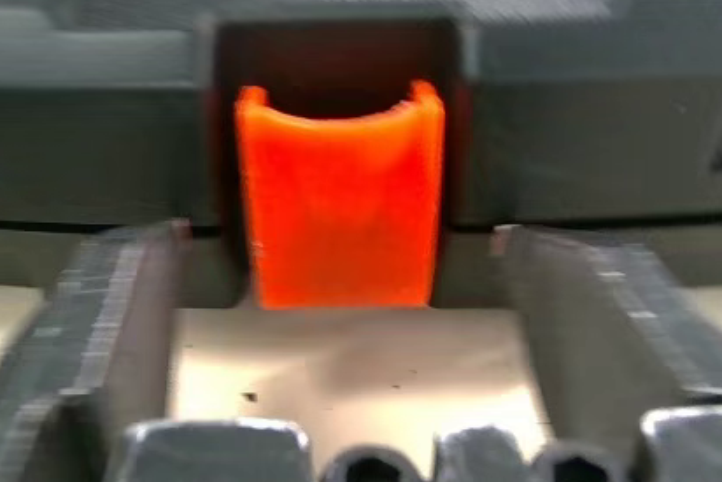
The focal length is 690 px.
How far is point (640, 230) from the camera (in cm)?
11.3
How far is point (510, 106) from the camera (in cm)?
9.5
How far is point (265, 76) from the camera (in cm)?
10.2
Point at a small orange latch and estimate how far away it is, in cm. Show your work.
Pixel: (342, 191)
Endpoints: (245, 199), (441, 193)
Size in pixels = √((441 − 245)² + (199 − 193)²) = 196 px
Physical size ≈ 2.8 cm
Distance = focal length × physical size ÷ size in pixels = 690 × 2.8 ÷ 196 = 9.9 cm
